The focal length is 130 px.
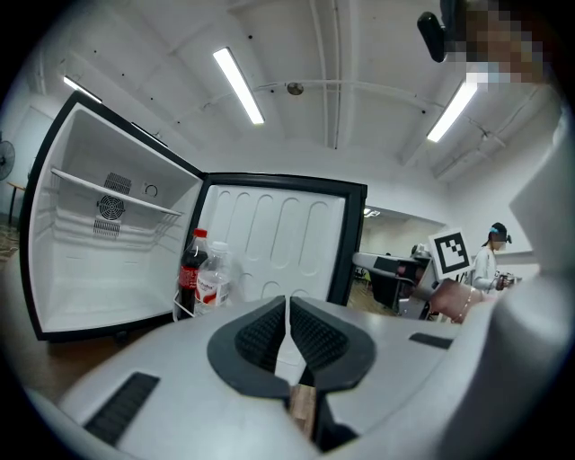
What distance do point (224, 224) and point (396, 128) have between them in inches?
132.28

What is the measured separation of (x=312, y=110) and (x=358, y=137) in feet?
3.720

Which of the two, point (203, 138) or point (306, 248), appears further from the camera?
point (203, 138)

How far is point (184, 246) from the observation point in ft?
1.099

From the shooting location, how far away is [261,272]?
0.237m

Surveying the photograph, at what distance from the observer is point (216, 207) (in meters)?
0.295

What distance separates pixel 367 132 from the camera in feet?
7.307

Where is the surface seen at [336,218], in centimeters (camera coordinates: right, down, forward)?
(9.2, -2.0, 24.8)

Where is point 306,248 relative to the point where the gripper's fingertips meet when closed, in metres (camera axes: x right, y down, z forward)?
(0.028, -0.017, 0.143)

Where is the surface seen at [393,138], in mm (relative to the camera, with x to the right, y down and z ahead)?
(2223, -1896, 2092)

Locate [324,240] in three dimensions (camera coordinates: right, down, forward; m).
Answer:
(0.069, 0.021, 0.247)

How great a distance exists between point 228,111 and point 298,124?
1.771 metres

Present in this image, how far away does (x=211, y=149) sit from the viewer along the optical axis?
3862mm

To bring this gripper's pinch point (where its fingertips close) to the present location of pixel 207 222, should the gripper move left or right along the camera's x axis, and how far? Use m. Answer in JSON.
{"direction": "left", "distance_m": 0.197}

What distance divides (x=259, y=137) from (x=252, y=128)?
314mm

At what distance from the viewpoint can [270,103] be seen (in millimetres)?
2213

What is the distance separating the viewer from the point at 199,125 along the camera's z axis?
3.022 metres

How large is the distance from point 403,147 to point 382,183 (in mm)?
1006

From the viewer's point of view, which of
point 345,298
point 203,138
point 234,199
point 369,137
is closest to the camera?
point 345,298

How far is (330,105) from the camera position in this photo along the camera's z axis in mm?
1828

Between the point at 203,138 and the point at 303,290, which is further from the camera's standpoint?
the point at 203,138

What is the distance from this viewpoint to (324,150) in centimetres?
288.9

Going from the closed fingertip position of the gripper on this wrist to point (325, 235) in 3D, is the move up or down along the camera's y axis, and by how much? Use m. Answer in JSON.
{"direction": "up", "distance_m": 0.041}

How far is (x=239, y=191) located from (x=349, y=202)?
0.743 ft

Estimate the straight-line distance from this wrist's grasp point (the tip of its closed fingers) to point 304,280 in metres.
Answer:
0.139

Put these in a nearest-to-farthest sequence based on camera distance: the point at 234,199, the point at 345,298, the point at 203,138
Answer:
the point at 345,298
the point at 234,199
the point at 203,138

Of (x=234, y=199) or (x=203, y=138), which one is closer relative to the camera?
(x=234, y=199)
